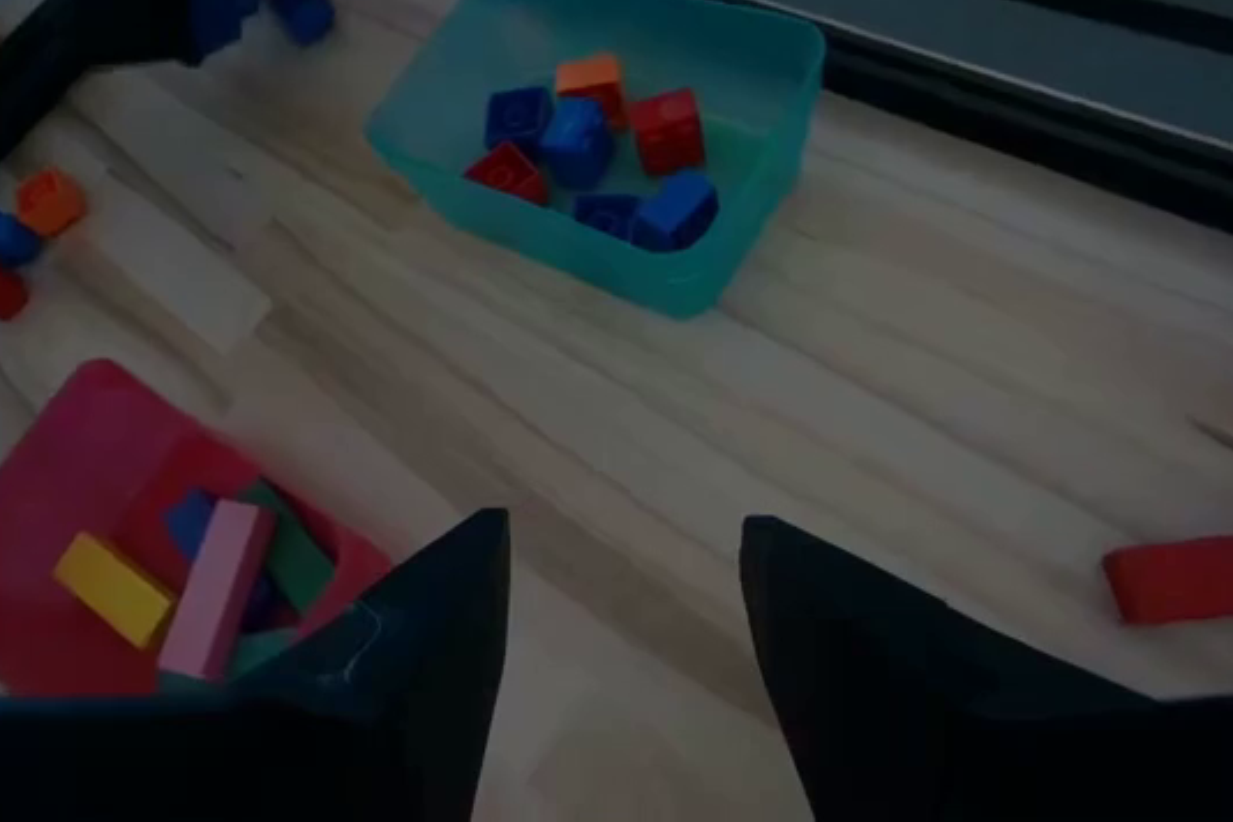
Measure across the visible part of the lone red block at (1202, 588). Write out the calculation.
Actual span ≈ 2.6 cm
Endpoints: (1197, 539), (1206, 620)
Span in pixels = √((1206 − 1197)² + (620 − 539)²) = 81 px
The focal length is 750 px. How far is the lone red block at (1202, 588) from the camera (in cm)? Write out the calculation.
Depth = focal length × actual span ÷ span in pixels = 750 × 2.6 ÷ 81 = 24.1 cm
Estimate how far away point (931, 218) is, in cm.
33.4
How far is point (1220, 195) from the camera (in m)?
0.291
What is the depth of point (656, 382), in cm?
34.0
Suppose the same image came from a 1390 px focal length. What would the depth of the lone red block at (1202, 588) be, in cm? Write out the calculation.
Depth = focal length × actual span ÷ span in pixels = 1390 × 2.6 ÷ 81 = 44.6 cm
